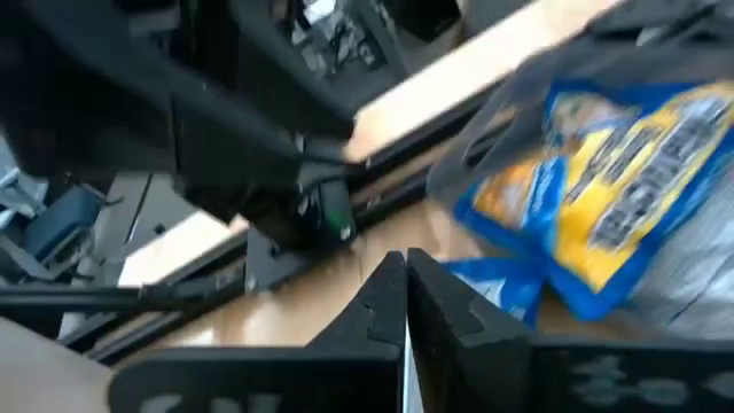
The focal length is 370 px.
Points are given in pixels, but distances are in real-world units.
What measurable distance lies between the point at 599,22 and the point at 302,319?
0.379 metres

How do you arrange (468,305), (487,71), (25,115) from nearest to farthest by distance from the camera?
1. (468,305)
2. (25,115)
3. (487,71)

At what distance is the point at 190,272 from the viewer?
41.3 cm

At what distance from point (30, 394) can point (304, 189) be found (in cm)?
28.3

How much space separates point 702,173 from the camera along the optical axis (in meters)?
0.169

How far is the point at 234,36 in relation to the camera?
137 mm

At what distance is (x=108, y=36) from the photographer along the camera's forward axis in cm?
10.1

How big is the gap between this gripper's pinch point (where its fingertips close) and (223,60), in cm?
10.6

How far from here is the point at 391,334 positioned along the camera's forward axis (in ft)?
0.198

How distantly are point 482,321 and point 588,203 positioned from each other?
0.505ft

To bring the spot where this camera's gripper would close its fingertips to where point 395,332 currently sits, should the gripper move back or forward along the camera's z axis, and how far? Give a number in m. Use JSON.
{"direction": "back", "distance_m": 0.048}

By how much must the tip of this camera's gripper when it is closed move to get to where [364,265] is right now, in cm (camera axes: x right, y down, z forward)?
(-1.2, 3.3, 21.7)

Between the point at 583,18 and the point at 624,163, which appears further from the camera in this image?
the point at 583,18

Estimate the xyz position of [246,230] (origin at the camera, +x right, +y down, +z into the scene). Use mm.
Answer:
(-136, 26, 421)

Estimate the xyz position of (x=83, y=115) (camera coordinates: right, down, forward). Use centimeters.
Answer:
(-8.5, -2.8, 11.1)

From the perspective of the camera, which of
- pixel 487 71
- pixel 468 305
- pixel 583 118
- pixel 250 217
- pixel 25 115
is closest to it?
pixel 468 305

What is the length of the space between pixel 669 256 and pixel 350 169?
26.4 centimetres

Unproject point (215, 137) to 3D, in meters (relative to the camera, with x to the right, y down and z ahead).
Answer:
(-0.045, -0.021, 0.110)

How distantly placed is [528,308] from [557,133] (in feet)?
0.356

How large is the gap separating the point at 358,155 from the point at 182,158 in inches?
11.95

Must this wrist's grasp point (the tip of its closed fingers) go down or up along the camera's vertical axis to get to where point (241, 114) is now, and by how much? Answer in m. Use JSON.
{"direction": "up", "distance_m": 0.046}

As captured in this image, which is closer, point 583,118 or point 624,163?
point 624,163

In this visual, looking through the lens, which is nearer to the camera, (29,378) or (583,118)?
(583,118)

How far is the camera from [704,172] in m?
0.169

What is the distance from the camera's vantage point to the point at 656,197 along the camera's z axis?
0.562ft

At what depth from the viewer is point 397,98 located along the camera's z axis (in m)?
0.448

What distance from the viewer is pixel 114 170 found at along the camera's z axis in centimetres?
12.2
